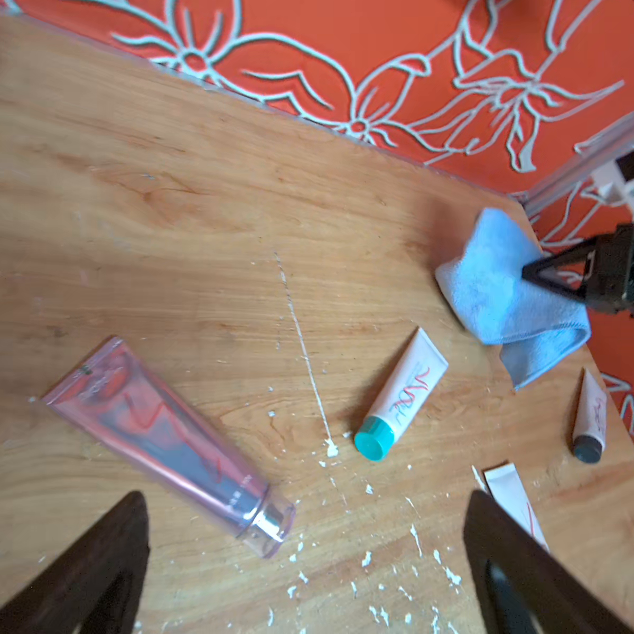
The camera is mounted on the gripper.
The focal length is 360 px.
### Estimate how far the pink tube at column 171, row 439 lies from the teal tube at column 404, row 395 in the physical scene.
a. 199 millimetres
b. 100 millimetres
a

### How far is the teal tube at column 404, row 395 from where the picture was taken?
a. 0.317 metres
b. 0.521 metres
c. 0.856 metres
a

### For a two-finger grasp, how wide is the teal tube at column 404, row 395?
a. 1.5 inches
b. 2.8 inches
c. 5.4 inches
a

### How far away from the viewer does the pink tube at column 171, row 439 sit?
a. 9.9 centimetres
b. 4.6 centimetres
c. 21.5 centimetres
c

